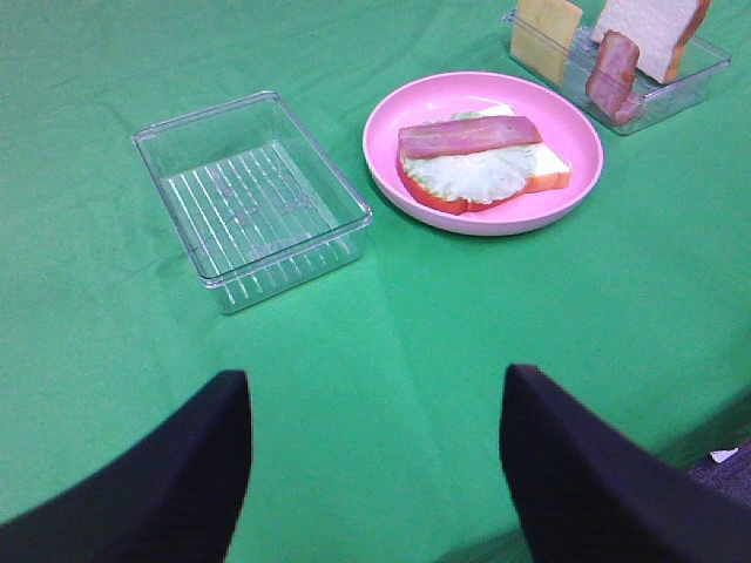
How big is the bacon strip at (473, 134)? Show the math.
Actual size ≈ 12.6 cm
Edges: (399, 143), (537, 128)
Size in pixels = √((537 − 399)² + (143 − 128)²) = 139 px
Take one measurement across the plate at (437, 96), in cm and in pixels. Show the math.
Actual size ≈ 20.7 cm
Edges: (364, 153), (602, 153)
Size in pixels = 602 − 364 = 238 px
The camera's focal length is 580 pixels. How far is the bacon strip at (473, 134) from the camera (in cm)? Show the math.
Distance = focal length × actual size ÷ size in pixels = 580 × 12.6 ÷ 139 = 52.6 cm
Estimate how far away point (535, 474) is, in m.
0.101
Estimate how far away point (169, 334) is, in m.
0.420
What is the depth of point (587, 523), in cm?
8.0
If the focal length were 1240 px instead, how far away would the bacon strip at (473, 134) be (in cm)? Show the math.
Distance = focal length × actual size ÷ size in pixels = 1240 × 12.6 ÷ 139 = 112.4 cm
